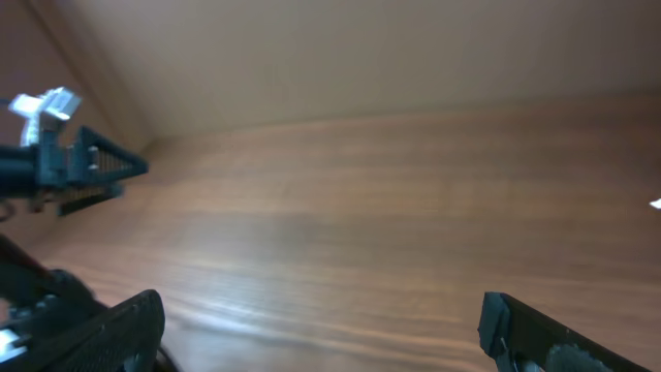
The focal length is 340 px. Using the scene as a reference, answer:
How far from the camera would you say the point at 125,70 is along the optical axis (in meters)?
1.063

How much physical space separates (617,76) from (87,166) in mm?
992

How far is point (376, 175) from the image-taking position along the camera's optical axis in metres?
0.726

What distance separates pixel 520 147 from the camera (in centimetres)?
68.2

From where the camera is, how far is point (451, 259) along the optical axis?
512 mm

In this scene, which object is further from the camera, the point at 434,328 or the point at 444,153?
the point at 444,153

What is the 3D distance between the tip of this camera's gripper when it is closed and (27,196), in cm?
39.1

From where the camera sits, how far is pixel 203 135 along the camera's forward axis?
1.121 meters

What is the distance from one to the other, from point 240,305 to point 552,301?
44.7 cm

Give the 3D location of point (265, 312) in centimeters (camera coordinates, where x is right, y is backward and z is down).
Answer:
(-9.5, -51.8, 19.8)

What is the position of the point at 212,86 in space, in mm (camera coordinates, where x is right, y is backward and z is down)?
(-351, -1019, -301)

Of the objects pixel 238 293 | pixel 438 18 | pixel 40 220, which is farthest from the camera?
pixel 40 220

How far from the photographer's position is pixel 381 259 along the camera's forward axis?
1.784ft

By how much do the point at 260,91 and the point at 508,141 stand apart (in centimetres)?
67.1

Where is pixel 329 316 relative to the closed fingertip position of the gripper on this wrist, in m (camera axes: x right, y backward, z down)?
(0.004, -0.390, 0.156)

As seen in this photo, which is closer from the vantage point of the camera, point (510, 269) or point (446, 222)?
point (510, 269)

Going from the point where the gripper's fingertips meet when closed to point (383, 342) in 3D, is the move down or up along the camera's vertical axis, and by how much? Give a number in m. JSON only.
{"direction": "down", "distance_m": 0.172}

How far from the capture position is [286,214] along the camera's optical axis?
693mm

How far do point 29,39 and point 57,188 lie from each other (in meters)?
0.816

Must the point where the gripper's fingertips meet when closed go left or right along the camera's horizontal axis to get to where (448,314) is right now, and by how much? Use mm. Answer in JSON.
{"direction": "right", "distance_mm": 163}

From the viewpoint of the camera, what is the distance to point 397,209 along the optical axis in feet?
2.055

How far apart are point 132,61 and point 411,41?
2.758 feet

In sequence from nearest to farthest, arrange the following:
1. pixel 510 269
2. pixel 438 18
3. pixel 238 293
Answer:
pixel 510 269 → pixel 238 293 → pixel 438 18

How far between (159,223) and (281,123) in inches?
18.10

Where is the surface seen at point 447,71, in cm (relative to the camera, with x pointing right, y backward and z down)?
(29.5, -81.6, -27.6)

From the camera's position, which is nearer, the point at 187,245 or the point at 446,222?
the point at 446,222

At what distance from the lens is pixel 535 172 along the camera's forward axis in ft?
2.017
